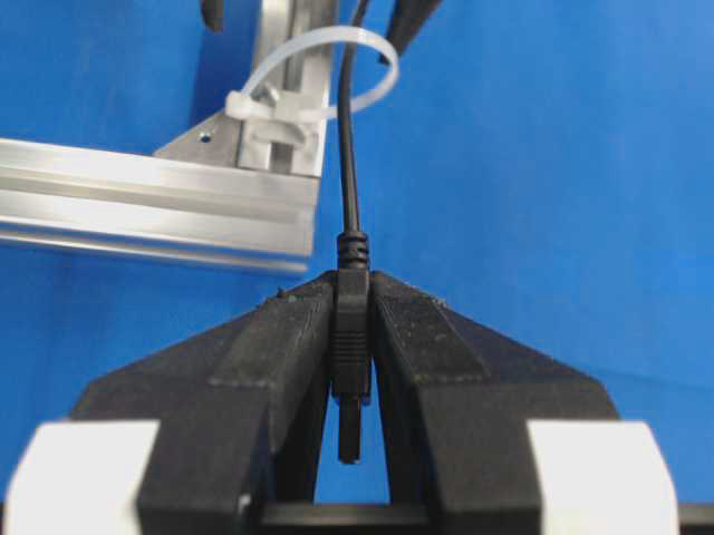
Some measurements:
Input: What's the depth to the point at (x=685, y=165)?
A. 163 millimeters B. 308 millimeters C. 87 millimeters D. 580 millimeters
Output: B. 308 millimeters
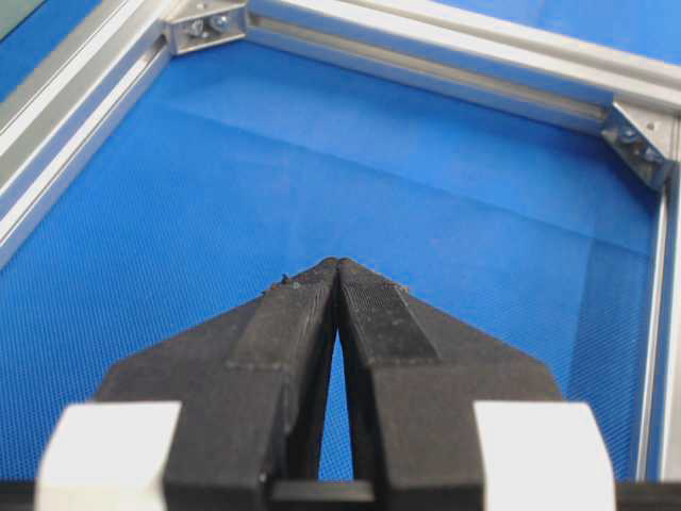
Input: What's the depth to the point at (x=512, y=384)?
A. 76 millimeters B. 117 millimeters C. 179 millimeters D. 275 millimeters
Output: A. 76 millimeters
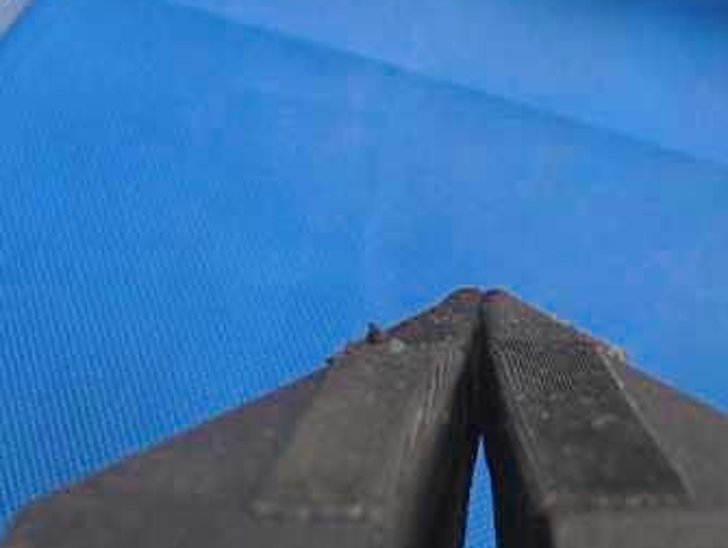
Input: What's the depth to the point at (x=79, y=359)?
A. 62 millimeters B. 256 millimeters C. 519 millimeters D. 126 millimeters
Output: B. 256 millimeters
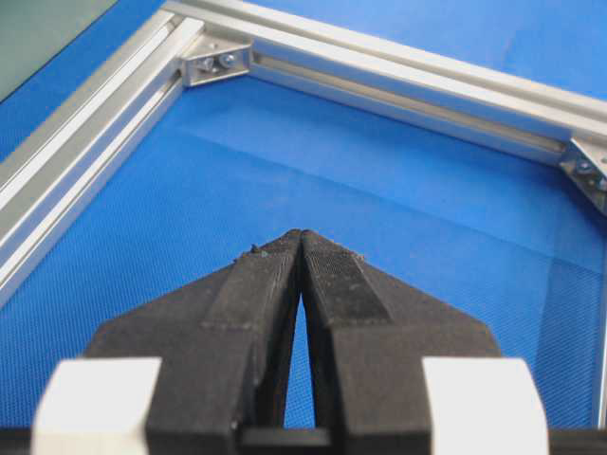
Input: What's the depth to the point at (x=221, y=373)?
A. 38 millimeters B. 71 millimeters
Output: B. 71 millimeters
